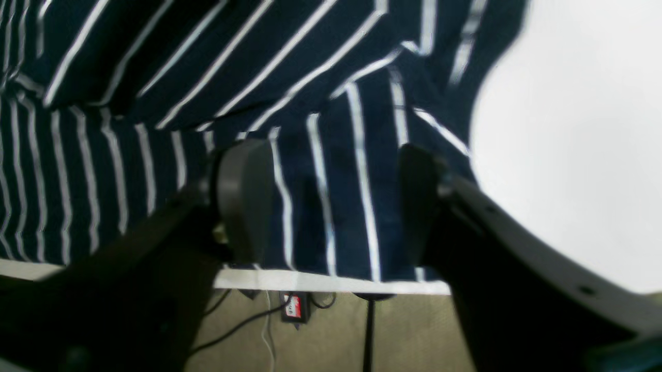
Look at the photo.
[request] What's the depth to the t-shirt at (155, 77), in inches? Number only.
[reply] 7.7
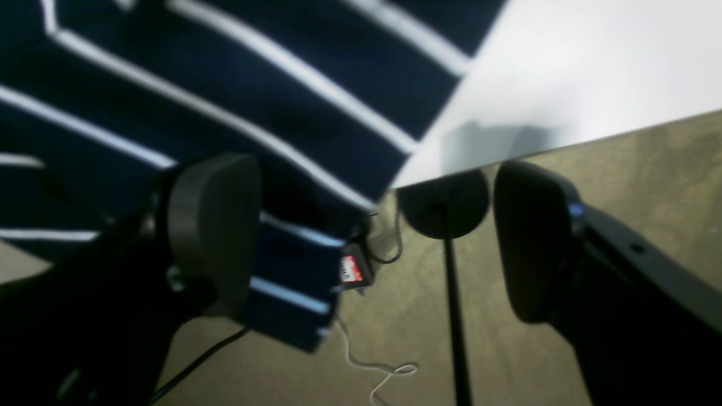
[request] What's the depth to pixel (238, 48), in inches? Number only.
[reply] 4.4
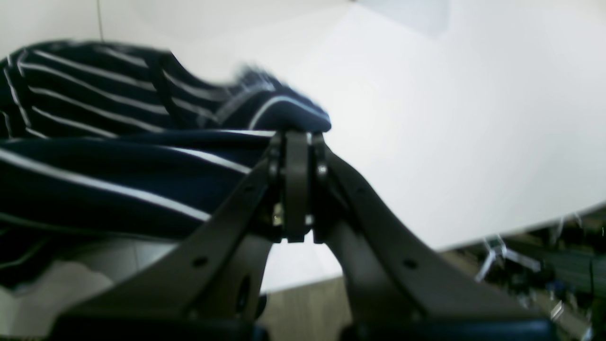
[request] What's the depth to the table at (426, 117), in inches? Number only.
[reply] 16.5
